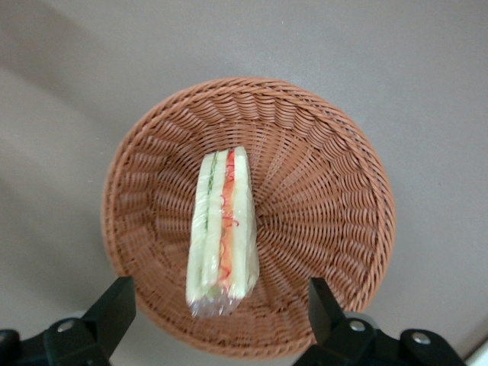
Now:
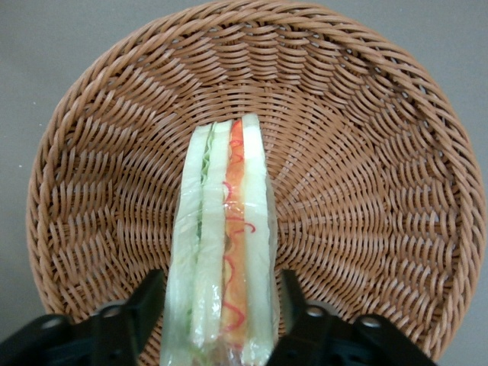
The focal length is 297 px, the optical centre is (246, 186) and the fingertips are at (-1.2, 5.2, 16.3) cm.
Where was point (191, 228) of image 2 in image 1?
[202, 224]
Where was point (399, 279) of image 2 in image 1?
[347, 254]
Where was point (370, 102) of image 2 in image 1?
[320, 136]
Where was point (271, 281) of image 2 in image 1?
[248, 254]
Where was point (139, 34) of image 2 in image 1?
[166, 102]
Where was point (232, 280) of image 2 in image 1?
[224, 253]
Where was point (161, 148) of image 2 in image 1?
[182, 168]
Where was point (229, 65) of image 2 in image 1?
[225, 113]
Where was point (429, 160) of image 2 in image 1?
[359, 175]
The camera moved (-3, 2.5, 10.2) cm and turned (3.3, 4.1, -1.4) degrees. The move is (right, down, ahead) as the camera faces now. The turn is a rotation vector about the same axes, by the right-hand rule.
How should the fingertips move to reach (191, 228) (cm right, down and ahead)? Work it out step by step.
Same point in image 1: (202, 224)
Lens distortion: small
Corrected for the turn = (202, 224) rotated by (-3.3, -4.1, 1.4) degrees = (178, 241)
Disparity in x = 178 - 191 = -13 px
Pixels from centre = 178 - 246 = -68 px
Depth = (focal length × move right - pixels from centre × move ahead) / disparity = (297 × (-3) - (-68) × 10.2) / (-13) = (-891 - (-693.6)) / (-13) = -197.4 / (-13) = 15.2 cm
Right of the camera = (x - centre x) × depth / focal length = (191 - 246) × 15.2 / 297 = -2.8 cm
Down from the camera = (y - centre y) × depth / focal length = (228 - 186) × 15.2 / 297 = 2.1 cm
Offset = (right, down, depth) - fingertips = (-2.8, 2.1, 15.2) - (-1.2, 5.2, 16.3) = (-1.6, -3.1, -1.1) cm
Between the fingers? no
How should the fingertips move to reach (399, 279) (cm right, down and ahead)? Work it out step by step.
Same point in image 1: (347, 254)
Lens distortion: small
Corrected for the turn = (347, 254) rotated by (-3.3, -4.1, 1.4) degrees = (323, 273)
Disparity in x = 323 - 399 = -76 px
Pixels from centre = 323 - 246 = 77 px
Depth = (focal length × move right - pixels from centre × move ahead) / disparity = (297 × (-3) - 77 × 10.2) / (-76) = (-891 - 785.4) / (-76) = -1676.4 / (-76) = 22.1 cm
Right of the camera = (x - centre x) × depth / focal length = (399 - 246) × 22.1 / 297 = 11.4 cm
Down from the camera = (y - centre y) × depth / focal length = (279 - 186) × 22.1 / 297 = 6.9 cm
Offset = (right, down, depth) - fingertips = (11.4, 6.9, 22.1) - (-1.2, 5.2, 16.3) = (12.6, 1.7, 5.8) cm
Between the fingers? no
